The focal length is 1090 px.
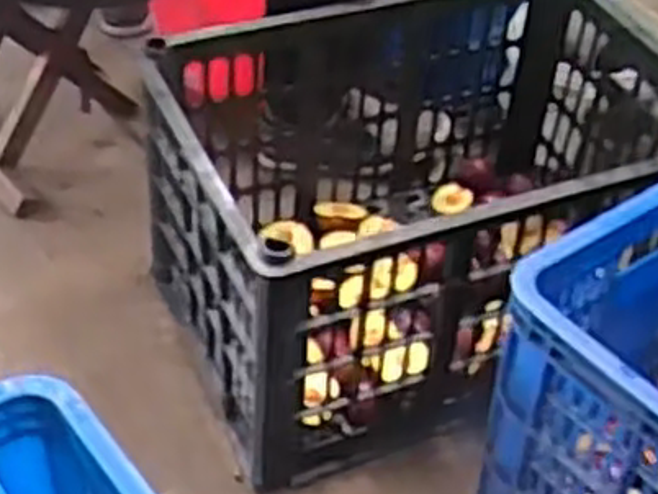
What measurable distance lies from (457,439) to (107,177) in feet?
1.75

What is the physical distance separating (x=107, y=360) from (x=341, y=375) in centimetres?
28.2

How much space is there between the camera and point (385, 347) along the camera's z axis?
96.2 centimetres

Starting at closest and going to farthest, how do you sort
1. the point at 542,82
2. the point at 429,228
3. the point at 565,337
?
the point at 565,337
the point at 429,228
the point at 542,82

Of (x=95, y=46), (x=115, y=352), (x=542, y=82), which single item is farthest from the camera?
(x=95, y=46)

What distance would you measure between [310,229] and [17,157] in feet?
1.22

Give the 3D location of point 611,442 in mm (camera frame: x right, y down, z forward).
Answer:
(202, 140, 770)

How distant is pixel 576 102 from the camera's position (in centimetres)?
121.3

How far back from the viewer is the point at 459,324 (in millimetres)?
974

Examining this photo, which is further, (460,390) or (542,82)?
(542,82)

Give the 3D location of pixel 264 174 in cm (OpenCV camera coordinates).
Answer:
(-7.0, -7.9, 118.2)

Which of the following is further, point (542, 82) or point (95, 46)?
point (95, 46)

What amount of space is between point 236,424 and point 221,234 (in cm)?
21.2

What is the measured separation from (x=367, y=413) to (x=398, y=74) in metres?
0.39

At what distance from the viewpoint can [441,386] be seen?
41.13 inches

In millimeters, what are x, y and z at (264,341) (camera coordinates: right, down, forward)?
(-54, 79, 913)

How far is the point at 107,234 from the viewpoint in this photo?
49.12 inches

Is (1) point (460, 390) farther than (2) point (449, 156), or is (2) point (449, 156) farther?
(2) point (449, 156)

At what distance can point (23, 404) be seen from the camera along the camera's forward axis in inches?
27.07

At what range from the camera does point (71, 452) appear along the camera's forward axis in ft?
2.23

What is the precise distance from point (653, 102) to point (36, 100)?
69.2 cm

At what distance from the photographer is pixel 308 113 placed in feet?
3.83

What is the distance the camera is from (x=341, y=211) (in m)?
1.21
